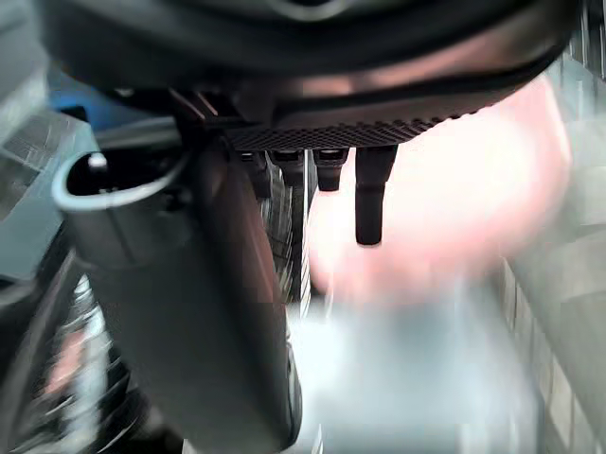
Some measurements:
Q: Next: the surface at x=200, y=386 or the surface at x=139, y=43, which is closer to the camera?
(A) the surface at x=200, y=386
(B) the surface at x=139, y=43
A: (B) the surface at x=139, y=43
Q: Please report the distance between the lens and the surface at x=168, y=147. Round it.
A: 5 centimeters
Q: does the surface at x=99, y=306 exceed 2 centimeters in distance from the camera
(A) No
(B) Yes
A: (B) Yes
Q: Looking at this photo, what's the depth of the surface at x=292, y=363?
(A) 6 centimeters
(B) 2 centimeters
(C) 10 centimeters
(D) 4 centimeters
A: (C) 10 centimeters
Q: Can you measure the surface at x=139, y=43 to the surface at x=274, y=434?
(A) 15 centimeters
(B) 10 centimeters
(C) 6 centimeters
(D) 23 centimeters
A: (B) 10 centimeters
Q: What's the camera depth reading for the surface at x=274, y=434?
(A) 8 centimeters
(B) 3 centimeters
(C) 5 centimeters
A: (A) 8 centimeters
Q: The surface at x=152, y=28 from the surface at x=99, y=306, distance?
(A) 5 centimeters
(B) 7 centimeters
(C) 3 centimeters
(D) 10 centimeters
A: (A) 5 centimeters
